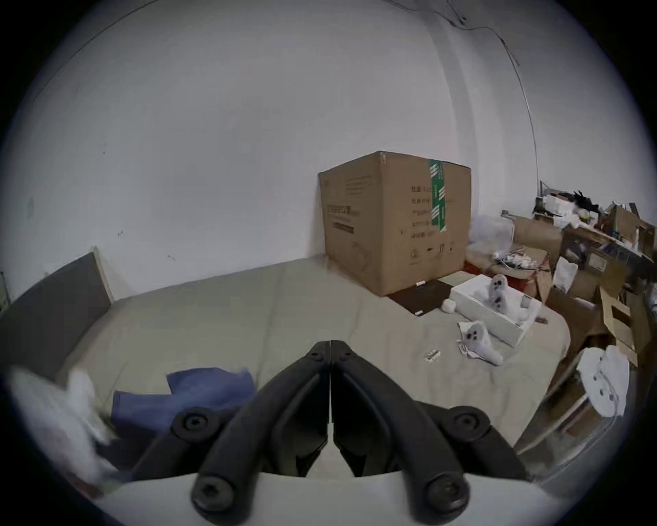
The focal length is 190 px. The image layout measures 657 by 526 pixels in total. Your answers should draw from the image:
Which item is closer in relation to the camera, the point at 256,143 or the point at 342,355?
the point at 342,355

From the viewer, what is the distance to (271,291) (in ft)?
2.543

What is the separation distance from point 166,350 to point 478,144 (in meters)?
2.401

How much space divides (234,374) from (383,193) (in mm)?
637

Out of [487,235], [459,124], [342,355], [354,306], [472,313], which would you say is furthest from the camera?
[459,124]

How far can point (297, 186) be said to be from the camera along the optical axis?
1029mm

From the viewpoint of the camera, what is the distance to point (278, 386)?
6.6 cm

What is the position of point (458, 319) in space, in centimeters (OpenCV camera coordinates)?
(39.1, 16.9, 48.5)

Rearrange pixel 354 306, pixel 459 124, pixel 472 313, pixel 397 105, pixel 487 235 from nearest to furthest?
1. pixel 472 313
2. pixel 354 306
3. pixel 487 235
4. pixel 397 105
5. pixel 459 124

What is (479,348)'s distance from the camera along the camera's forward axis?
346mm

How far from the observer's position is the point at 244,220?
3.205 feet

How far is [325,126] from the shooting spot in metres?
0.963

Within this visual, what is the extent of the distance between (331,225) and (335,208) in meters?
0.123

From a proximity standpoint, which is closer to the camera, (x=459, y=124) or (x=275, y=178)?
(x=275, y=178)

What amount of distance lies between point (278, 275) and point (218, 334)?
0.449 metres

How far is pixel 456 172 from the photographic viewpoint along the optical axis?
630 mm

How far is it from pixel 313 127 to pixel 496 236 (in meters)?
1.185

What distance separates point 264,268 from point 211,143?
75.7cm

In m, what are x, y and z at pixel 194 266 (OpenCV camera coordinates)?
(-0.761, 0.021, 0.934)

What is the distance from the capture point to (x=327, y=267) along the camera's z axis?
0.986 meters

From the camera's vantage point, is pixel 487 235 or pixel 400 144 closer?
pixel 487 235

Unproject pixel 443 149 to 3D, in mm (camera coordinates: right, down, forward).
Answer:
(996, -987, 1311)

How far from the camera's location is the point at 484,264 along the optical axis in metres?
0.750
